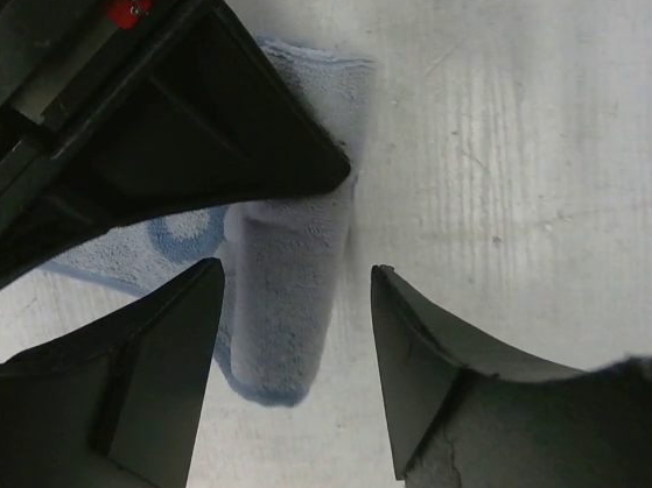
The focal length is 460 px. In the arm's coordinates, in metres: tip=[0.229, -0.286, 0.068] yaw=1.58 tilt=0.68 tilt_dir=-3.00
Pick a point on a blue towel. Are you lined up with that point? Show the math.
Blue towel: at (280, 247)
Where the gripper would land if it went straight down: (298, 265)
Error right in the picture ≈ -0.006 m
Error up in the picture ≈ 0.006 m
Picture right, in the arm's axes = (cos(yaw), sin(yaw)) = (cos(1.58), sin(1.58)) = (-0.009, 1.000)
Picture up, in the arm's axes = (-sin(yaw), cos(yaw)) = (-1.000, -0.009)
Move = error right * picture right + error up * picture up = -0.006 * (-0.009, 1.000) + 0.006 * (-1.000, -0.009) = (-0.006, -0.006) m
New position = tip + move = (0.229, -0.286) + (-0.006, -0.006) = (0.223, -0.292) m
Length of the move = sqrt((-0.006)^2 + (-0.006)^2) = 0.008 m
Lined up (within 0.02 m)? 0.008 < 0.02, so yes
